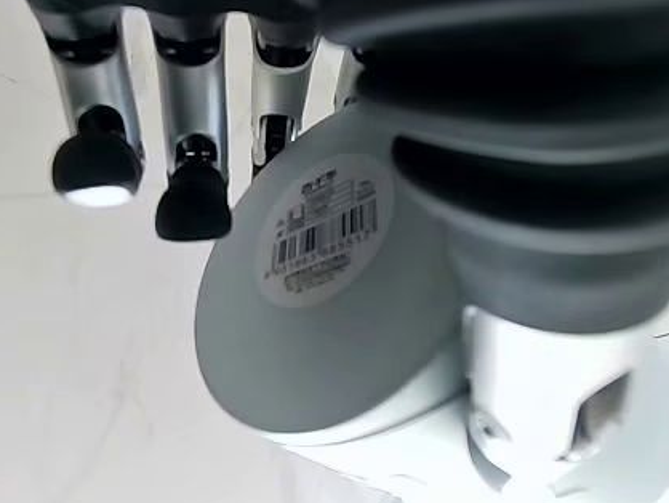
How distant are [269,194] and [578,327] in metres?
0.09

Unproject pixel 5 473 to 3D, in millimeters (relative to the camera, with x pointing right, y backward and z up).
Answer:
(-426, -597, -288)

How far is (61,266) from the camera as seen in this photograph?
0.76 metres

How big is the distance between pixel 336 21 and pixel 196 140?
0.07 m

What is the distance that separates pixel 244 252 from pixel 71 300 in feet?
2.42

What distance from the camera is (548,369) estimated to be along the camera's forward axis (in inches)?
3.04

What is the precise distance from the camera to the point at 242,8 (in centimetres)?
9.4

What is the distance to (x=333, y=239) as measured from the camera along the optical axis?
0.354 feet

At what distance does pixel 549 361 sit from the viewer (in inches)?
2.99

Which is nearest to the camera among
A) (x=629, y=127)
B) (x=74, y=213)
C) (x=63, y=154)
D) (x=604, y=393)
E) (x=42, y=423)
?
(x=629, y=127)

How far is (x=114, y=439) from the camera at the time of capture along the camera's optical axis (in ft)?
2.34

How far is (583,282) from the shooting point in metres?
0.07

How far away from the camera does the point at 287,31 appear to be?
4.55 inches

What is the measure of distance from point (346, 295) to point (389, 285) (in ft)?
0.03

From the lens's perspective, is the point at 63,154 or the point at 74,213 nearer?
the point at 63,154

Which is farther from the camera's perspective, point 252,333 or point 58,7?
point 252,333

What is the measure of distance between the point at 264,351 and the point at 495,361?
5.1 centimetres

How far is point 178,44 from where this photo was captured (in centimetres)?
11.2

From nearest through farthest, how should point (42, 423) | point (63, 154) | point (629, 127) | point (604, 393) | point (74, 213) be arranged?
1. point (629, 127)
2. point (604, 393)
3. point (63, 154)
4. point (42, 423)
5. point (74, 213)

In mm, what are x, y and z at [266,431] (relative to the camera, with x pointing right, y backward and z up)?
(-15, -103, -38)

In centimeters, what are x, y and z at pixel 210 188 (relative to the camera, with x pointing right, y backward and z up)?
(-3.2, -12.4, 1.6)

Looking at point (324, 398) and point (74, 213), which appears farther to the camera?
point (74, 213)
